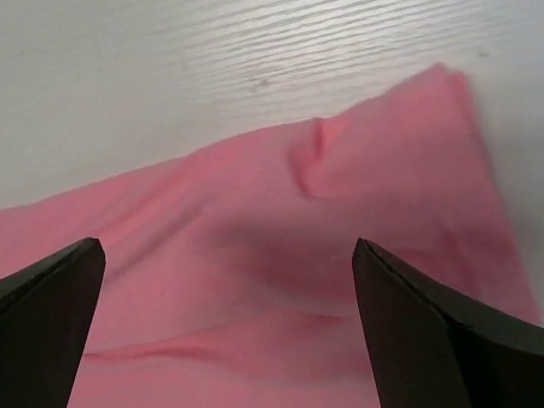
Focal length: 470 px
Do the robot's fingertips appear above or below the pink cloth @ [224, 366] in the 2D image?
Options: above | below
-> above
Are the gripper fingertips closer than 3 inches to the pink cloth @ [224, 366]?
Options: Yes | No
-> No
